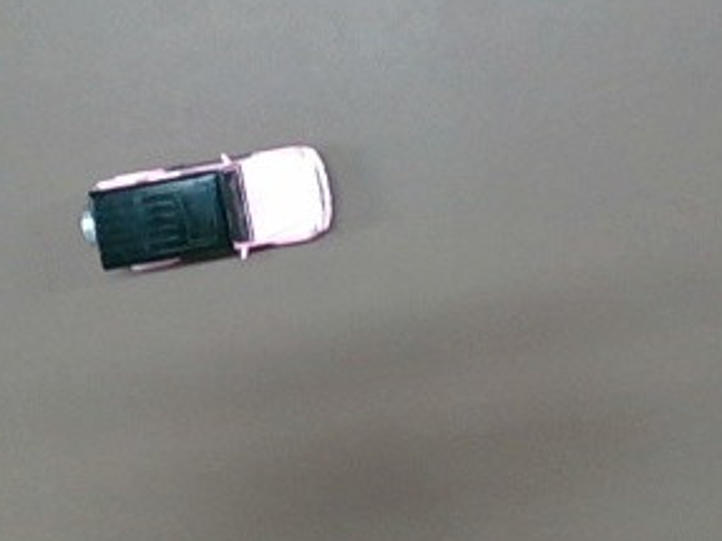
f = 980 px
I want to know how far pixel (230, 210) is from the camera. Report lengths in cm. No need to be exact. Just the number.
51
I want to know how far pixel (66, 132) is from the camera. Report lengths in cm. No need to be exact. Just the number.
55
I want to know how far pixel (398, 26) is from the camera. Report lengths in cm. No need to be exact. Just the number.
53
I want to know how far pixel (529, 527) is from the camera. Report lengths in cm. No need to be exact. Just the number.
57
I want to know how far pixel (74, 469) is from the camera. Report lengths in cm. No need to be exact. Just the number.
58
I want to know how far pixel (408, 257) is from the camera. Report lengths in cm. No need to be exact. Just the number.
55
